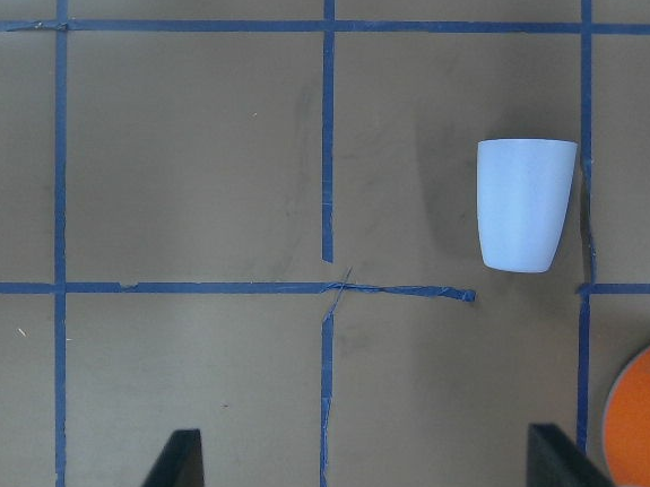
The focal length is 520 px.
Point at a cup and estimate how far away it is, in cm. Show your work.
Position in the image: (525, 173)
Opposite edges: (527, 139), (527, 271)
Apparent size = 271 - 139 = 132 px
Actual size ~ 10.5 cm
Depth = focal length * actual size / apparent size = 520 * 10.5 / 132 = 41.4 cm
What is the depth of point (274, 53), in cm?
47.6
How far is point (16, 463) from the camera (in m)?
0.48
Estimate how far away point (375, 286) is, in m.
0.48
